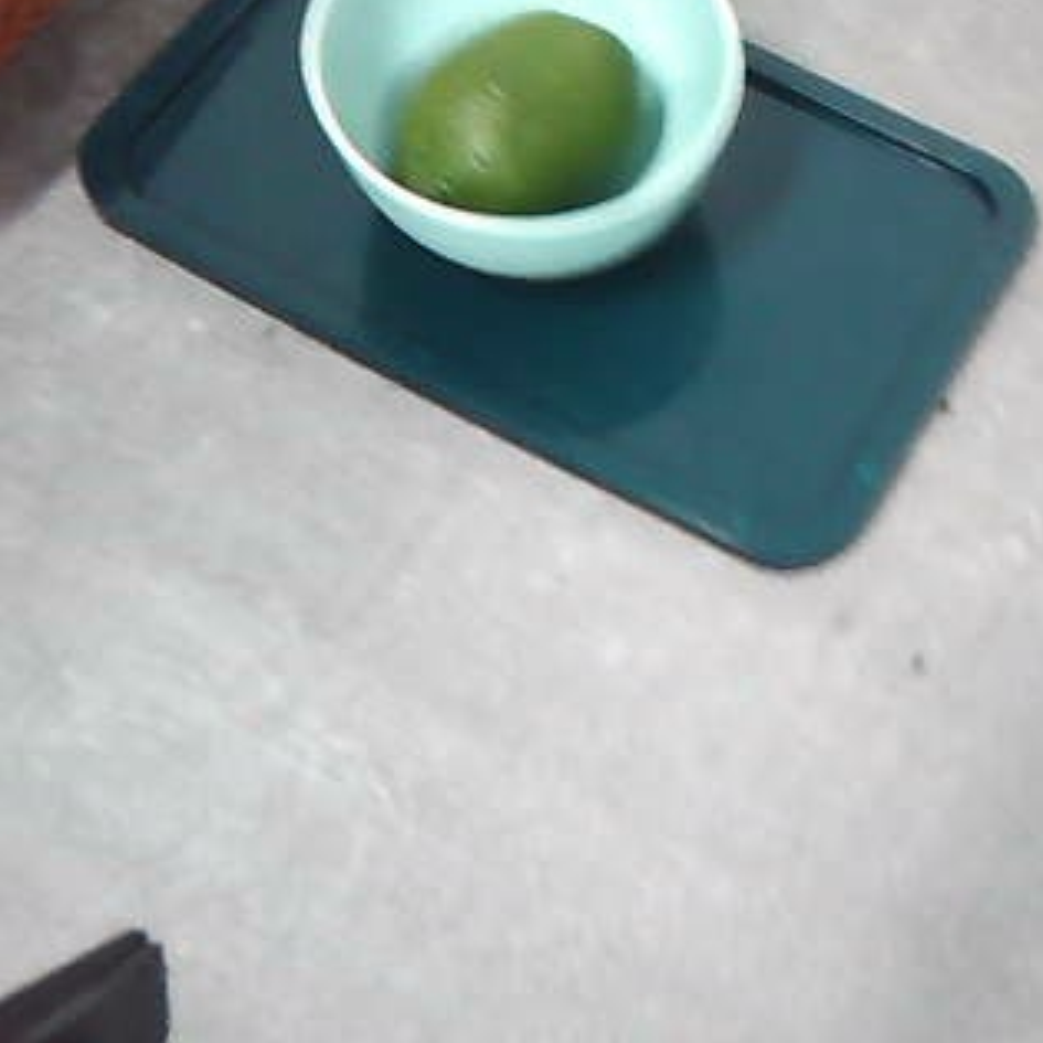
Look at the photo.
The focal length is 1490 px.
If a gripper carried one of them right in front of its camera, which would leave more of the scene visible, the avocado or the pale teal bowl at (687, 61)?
The avocado.
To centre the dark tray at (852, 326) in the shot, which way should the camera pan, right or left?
Right.
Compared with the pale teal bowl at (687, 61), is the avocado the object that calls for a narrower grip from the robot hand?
Yes.
